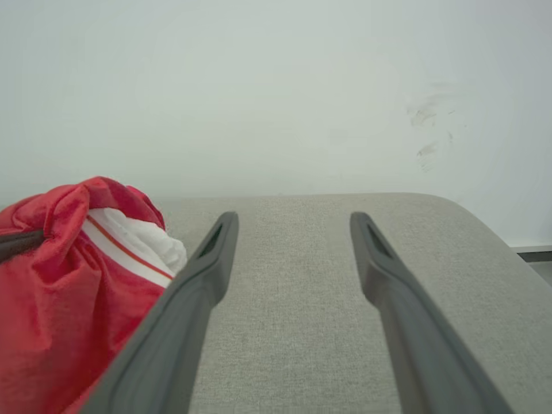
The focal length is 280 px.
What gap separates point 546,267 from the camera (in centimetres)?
76.9

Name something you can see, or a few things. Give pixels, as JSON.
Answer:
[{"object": "garment", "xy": [26, 310]}]

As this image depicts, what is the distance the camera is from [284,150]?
2.132 ft

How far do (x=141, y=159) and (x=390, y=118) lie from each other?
0.577 meters

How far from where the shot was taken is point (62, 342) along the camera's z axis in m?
0.179

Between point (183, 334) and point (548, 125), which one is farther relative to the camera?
point (548, 125)

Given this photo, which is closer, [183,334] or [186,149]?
[183,334]

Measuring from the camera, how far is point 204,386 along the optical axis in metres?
0.226

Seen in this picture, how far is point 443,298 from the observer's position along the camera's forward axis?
0.290m

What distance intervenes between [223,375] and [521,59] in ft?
2.555

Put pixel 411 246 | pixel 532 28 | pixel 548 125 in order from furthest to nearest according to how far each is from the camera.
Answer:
1. pixel 548 125
2. pixel 532 28
3. pixel 411 246

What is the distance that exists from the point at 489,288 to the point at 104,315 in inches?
14.71

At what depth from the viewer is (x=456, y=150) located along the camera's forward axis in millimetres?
637

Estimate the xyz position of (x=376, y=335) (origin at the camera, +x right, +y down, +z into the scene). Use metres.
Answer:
(0.093, 0.120, 0.256)

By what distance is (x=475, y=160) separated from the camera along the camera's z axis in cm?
64.7

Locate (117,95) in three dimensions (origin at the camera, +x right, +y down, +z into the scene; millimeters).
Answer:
(-334, -237, 598)

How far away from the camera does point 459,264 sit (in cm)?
33.3

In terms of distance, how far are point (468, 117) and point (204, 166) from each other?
61.4 cm
